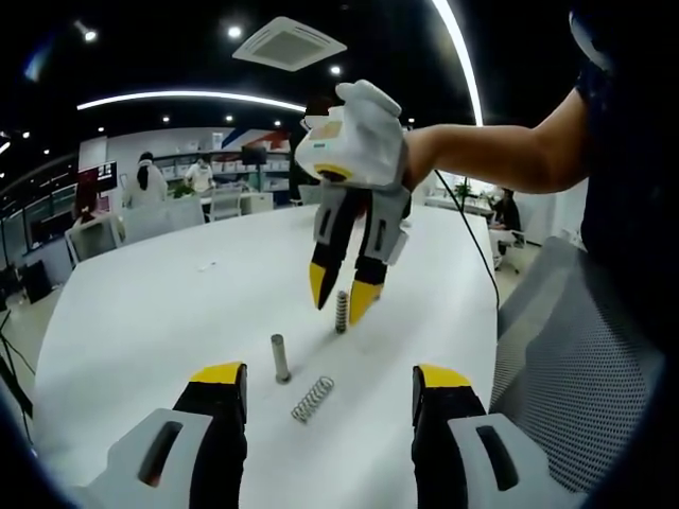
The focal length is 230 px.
What's the distance to the spot at pixel (511, 372) from the camera position (centimeters)? Round it. Say it as you would aloud.
Answer:
nineteen centimetres
nearer the camera? the spot at pixel (318, 156) or the spot at pixel (395, 387)
Answer:
the spot at pixel (318, 156)
So how far away from us is the spot at pixel (486, 259) in this picture (centimeters)? Round it. Say it as you would aloud.
Answer:
fifty-seven centimetres
More than 15 centimetres between the camera and the spot at pixel (221, 291)? Return a boolean.
Answer:
true
how far the spot at pixel (395, 387) from the spot at pixel (511, 372)
I need it in centimeters. Round it. Say it as you would aloud.
Answer:
seventeen centimetres
Estimate the camera's range to the spot at pixel (368, 195). I need it in centimeters. Round it. Say it as you would aloud.
Answer:
twenty centimetres
